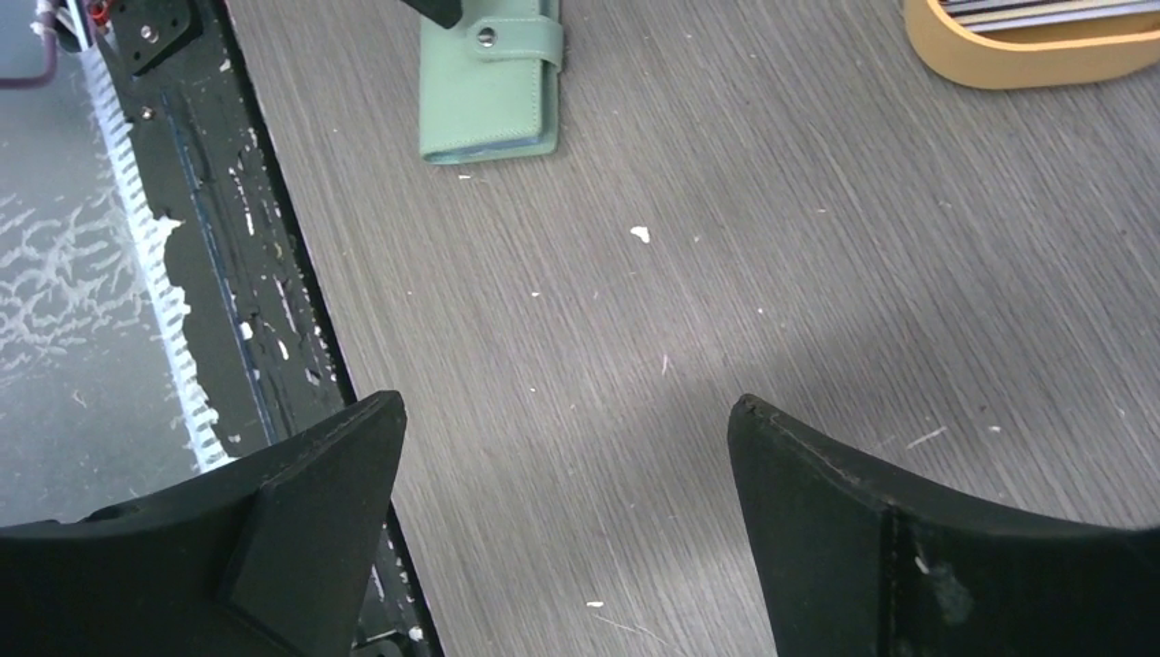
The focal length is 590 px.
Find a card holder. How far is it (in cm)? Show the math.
Pixel: (489, 60)
Edges: (420, 82), (557, 82)
Apparent size = 557 - 420 = 137 px
Physical size ≈ 7.4 cm
Depth = focal length · physical size / apparent size = 590 · 7.4 / 137 = 31.9 cm
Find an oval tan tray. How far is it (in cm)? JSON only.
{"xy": [1069, 54], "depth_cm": 20.3}
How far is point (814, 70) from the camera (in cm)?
26.3
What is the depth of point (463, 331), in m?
0.323
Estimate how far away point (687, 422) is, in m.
0.279
